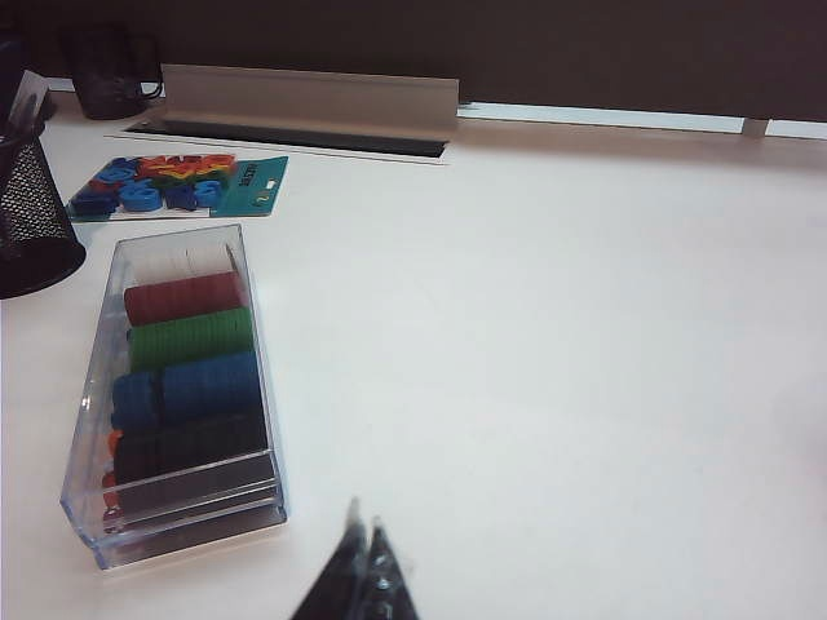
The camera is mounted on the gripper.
What left-right shift would put the TCP in line with the container at pixel (32, 220) (centimetres)? Count right as positive.
-25.4
Where along the depth axis is the container at pixel (32, 220), counting from the camera (centimetres)?
39.0
